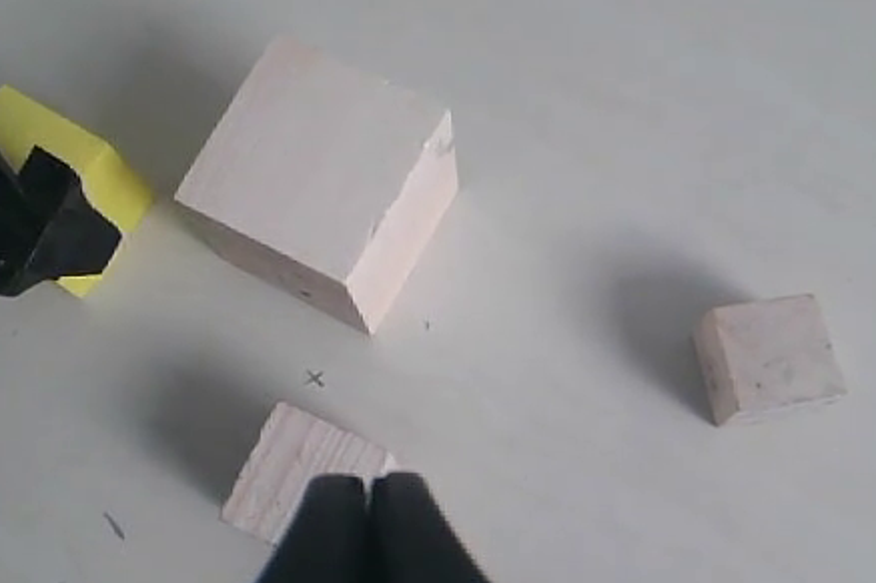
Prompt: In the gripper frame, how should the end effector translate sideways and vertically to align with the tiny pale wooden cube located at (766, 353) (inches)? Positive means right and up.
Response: (6.1, -3.3)

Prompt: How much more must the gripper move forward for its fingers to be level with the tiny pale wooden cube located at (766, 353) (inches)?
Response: 9.2

